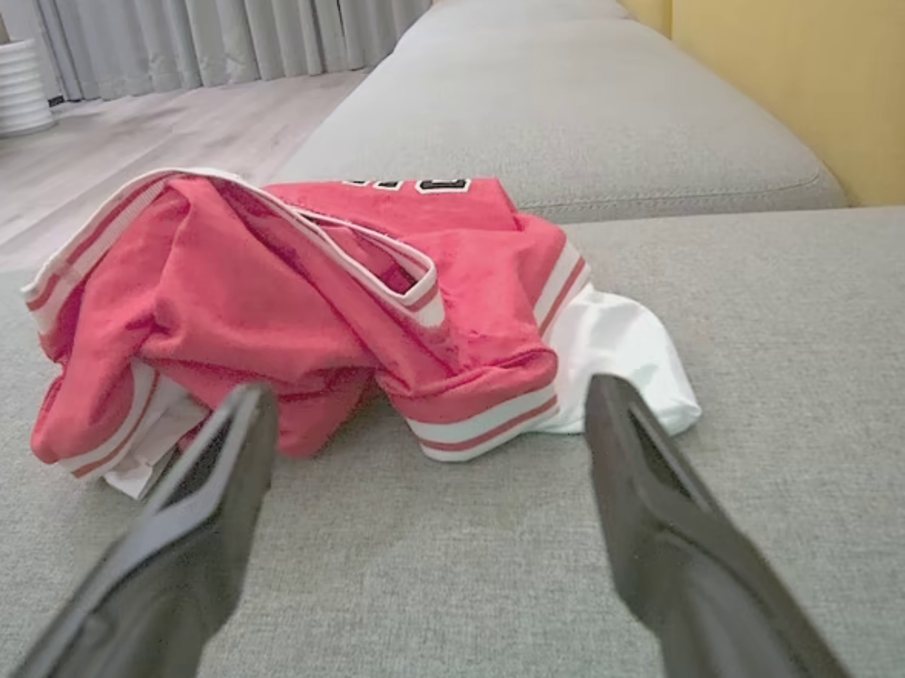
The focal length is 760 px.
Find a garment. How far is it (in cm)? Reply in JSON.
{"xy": [327, 288], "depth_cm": 25.9}
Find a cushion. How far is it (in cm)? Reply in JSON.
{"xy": [551, 100], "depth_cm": 83.5}
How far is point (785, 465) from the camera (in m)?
0.251
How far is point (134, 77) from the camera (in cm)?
397.1
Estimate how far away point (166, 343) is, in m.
0.243
